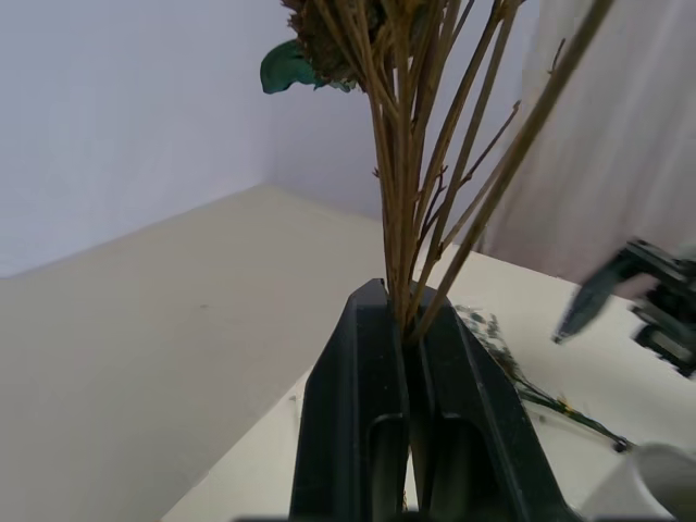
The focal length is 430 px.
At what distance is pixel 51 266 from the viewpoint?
569mm

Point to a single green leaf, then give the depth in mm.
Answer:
(286, 67), 94 mm

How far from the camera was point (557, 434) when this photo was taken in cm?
39.3

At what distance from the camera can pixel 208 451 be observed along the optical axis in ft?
1.154

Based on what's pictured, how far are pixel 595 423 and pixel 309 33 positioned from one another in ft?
1.442

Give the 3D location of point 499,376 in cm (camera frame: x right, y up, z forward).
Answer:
(2.4, -1.8, 6.7)

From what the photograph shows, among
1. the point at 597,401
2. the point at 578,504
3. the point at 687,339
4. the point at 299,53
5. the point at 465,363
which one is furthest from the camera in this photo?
the point at 597,401

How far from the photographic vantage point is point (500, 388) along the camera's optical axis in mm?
66

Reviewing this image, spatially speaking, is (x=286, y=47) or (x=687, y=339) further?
(x=687, y=339)

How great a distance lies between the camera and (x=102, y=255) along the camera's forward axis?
62.5 centimetres

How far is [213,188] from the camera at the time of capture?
78.3 centimetres

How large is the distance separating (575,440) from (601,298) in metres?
0.194

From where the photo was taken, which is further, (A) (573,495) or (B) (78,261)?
(B) (78,261)

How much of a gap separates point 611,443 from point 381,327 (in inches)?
16.75

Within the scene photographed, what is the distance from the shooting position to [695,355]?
0.247 m

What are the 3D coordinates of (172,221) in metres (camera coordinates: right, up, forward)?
(-0.299, 0.070, 0.729)

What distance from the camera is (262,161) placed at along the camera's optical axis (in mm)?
864

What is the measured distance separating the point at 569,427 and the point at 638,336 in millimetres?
169
